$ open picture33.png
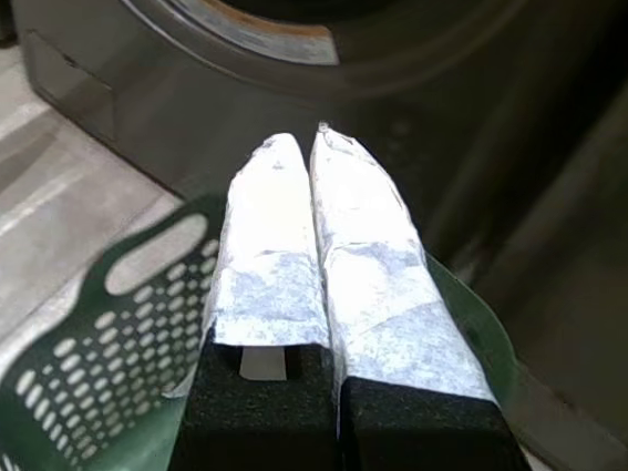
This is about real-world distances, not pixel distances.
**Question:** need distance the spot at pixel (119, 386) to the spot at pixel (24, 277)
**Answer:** 27.9 centimeters

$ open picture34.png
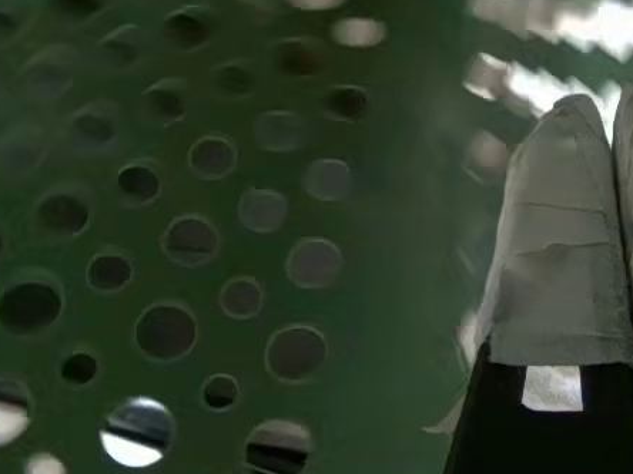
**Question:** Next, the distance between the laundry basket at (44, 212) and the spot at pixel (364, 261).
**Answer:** 10.0 centimeters

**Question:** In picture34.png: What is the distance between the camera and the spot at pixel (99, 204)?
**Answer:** 31.5 centimeters

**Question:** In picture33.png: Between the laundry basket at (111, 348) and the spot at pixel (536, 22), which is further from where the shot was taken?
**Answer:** The laundry basket at (111, 348)

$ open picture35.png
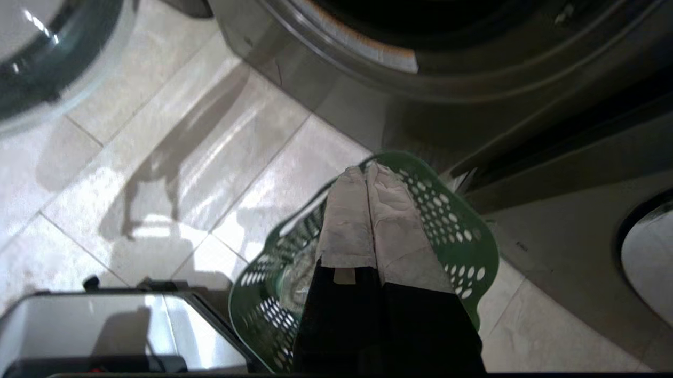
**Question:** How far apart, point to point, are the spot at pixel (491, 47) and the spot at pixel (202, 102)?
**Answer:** 69.9 centimeters

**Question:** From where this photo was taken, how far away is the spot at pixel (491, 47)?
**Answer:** 41.4 centimeters

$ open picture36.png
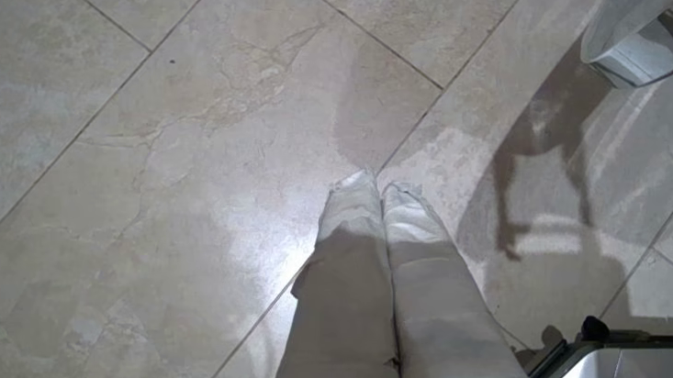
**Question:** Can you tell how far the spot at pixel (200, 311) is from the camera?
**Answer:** 76.0 centimeters

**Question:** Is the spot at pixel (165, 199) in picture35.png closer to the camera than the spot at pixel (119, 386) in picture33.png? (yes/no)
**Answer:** No

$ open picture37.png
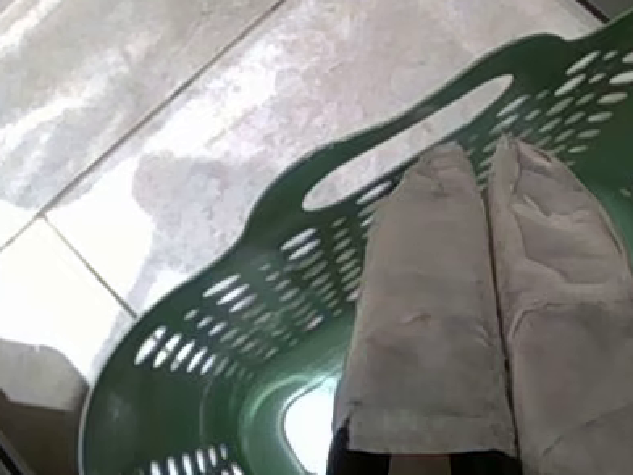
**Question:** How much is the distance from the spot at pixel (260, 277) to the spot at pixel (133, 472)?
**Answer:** 10.4 centimeters

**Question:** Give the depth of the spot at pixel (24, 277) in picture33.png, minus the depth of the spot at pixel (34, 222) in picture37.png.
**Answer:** 13.4 centimeters

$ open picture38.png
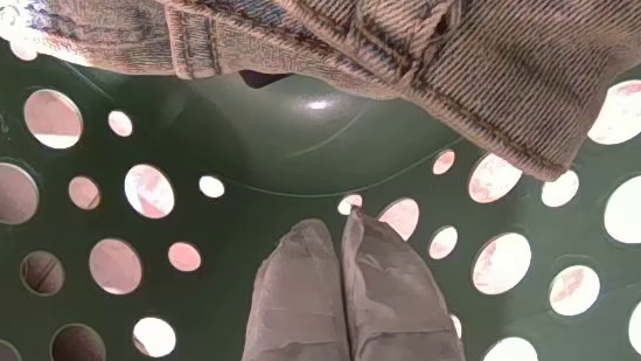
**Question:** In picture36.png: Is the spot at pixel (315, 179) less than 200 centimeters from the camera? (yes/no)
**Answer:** Yes

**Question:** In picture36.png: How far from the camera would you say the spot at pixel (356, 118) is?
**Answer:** 80.5 centimeters

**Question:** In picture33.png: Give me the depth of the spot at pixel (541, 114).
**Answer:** 59.7 centimeters

